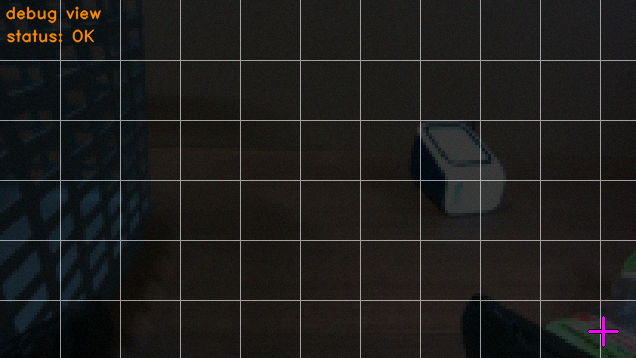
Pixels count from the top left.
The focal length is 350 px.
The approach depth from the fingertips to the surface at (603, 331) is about 133 millimeters.
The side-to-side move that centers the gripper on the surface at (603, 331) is 255 millimeters to the right.
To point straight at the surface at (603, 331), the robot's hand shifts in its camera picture down.
